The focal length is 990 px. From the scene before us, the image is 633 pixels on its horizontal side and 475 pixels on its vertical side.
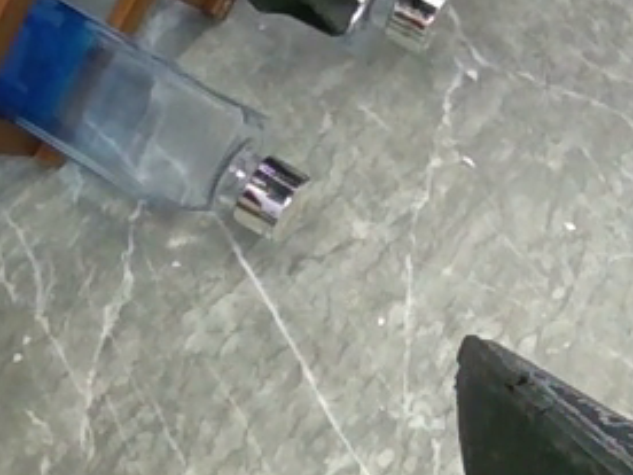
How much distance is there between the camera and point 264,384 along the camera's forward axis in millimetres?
471

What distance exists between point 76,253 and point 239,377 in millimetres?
105

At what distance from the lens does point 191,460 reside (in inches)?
17.34

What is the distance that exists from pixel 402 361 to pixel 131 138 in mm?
173

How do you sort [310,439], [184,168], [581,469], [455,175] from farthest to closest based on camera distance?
1. [455,175]
2. [310,439]
3. [184,168]
4. [581,469]

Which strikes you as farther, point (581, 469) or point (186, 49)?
point (186, 49)

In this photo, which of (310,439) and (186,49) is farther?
(186,49)

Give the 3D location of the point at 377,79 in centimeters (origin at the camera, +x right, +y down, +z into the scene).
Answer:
(3.5, -9.6, 61.3)

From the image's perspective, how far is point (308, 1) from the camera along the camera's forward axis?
0.468 meters

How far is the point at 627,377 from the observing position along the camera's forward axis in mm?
516

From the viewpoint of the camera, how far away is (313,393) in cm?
47.3

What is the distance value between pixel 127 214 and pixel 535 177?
237 mm

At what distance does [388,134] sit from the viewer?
588 mm

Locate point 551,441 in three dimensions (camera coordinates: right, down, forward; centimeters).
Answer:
(2.5, 2.2, 11.2)

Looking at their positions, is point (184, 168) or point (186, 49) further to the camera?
point (186, 49)

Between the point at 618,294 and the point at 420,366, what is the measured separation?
0.125 m

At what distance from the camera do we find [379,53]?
0.627 metres

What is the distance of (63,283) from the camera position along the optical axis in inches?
18.94

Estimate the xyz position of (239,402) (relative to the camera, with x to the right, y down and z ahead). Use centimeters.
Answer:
(-3.7, 7.7, 46.2)

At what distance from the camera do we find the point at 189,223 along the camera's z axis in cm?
51.8

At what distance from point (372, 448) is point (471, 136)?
218mm

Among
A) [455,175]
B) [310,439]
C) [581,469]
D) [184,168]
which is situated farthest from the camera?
[455,175]

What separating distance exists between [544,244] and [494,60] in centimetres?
14.5
